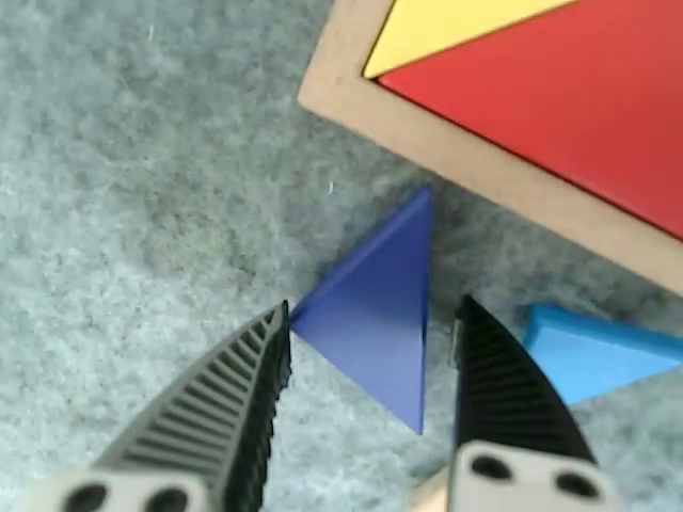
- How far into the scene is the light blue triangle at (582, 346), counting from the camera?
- ~0.110 meters
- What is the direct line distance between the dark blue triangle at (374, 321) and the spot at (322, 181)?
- ~0.035 meters
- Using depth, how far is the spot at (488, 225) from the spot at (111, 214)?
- ~0.093 meters
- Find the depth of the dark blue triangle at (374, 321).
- ~0.115 meters
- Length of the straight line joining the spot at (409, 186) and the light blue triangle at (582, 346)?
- ~0.054 meters
